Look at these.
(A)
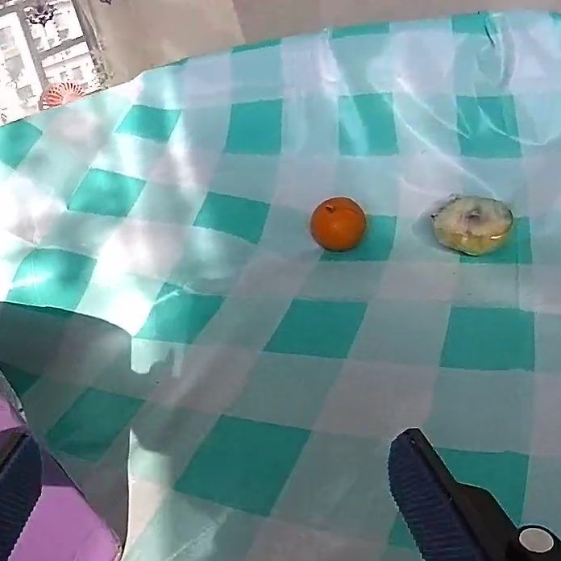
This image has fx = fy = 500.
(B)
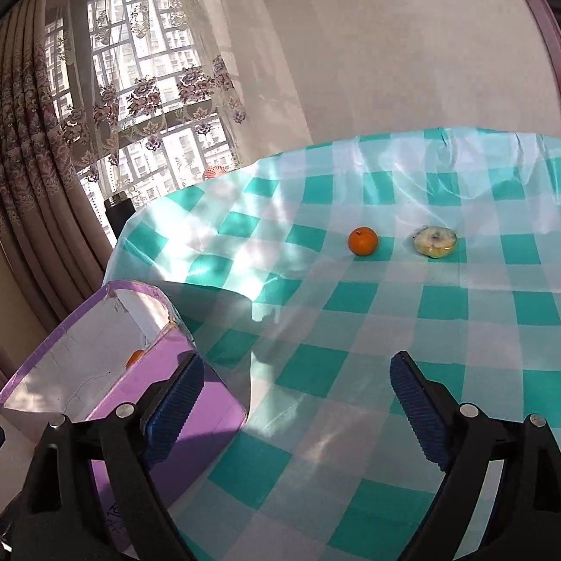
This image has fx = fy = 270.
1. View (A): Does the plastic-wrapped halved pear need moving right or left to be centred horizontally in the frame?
left
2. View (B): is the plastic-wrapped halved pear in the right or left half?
right
